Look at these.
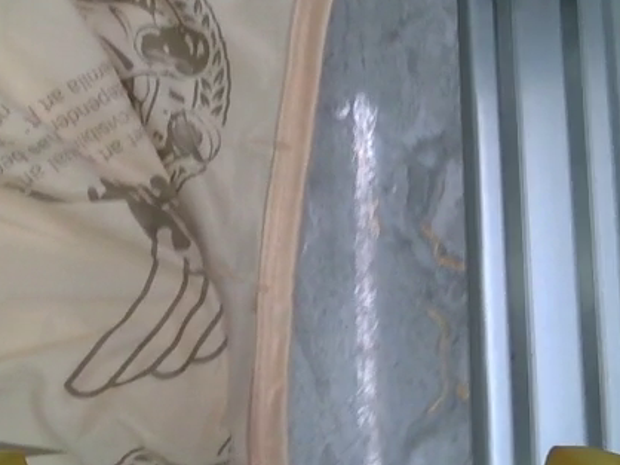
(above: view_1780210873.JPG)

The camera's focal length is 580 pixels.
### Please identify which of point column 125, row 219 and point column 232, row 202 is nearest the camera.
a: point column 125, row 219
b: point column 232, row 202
a

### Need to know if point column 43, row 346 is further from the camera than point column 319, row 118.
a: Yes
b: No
b

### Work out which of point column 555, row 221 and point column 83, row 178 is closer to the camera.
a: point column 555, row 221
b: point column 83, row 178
b

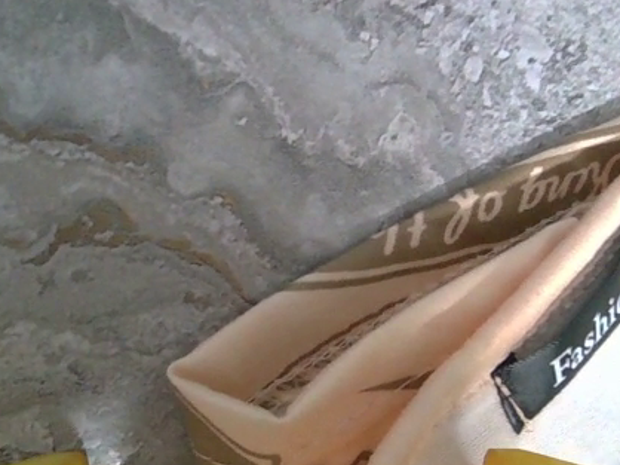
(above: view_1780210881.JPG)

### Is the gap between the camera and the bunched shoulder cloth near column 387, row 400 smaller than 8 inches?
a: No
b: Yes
b

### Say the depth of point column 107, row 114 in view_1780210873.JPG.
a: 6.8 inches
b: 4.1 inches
a

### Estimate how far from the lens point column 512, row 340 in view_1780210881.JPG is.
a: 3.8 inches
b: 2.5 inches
a

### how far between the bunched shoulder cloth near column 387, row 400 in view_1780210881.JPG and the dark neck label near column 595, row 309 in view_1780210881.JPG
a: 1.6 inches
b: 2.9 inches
a

